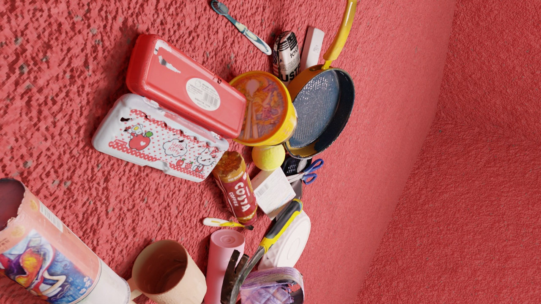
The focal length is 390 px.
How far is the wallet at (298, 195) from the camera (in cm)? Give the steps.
Endpoints: (293, 181), (275, 221)
True size ≈ 11.1 cm
Size in the image = √((293 - 275)² + (221 - 181)²) = 44 px
Depth = focal length · true size / size in the image = 390 · 11.1 / 44 = 98.4 cm
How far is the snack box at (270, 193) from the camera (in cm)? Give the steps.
Endpoints: (260, 170), (283, 208)
True size ≈ 9.6 cm
Size in the image = √((283 - 260)² + (208 - 170)²) = 44 px
Depth = focal length · true size / size in the image = 390 · 9.6 / 44 = 85.1 cm
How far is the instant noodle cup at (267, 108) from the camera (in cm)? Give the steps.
Endpoints: (261, 70), (261, 146)
True size ≈ 12.6 cm
Size in the image = 146 - 70 = 76 px
Depth = focal length · true size / size in the image = 390 · 12.6 / 76 = 64.7 cm
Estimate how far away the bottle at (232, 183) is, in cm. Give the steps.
Endpoints: (224, 152), (249, 224)
True size ≈ 14.0 cm
Size in the image = √((249 - 224)² + (224 - 152)²) = 76 px
Depth = focal length · true size / size in the image = 390 · 14.0 / 76 = 71.8 cm
